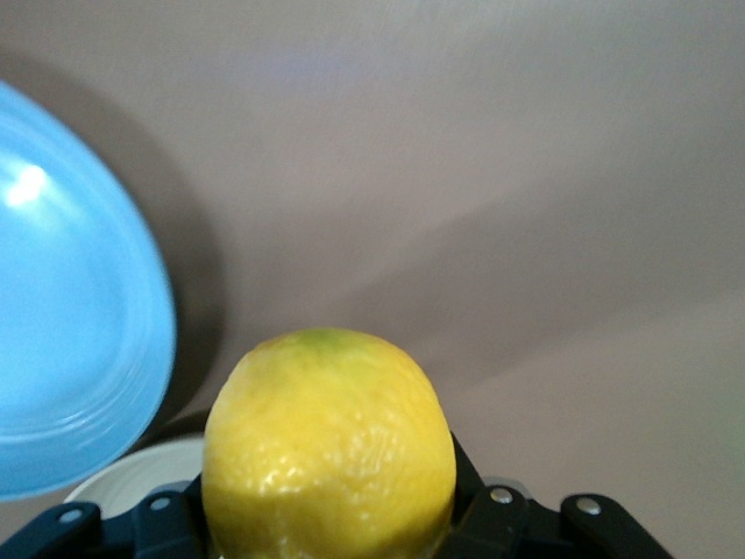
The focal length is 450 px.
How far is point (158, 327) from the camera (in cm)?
20.7
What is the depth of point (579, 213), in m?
0.211
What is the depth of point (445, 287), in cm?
22.1
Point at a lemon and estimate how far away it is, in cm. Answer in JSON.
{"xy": [330, 454], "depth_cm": 10.1}
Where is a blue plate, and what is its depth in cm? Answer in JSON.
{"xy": [58, 355], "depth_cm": 21.2}
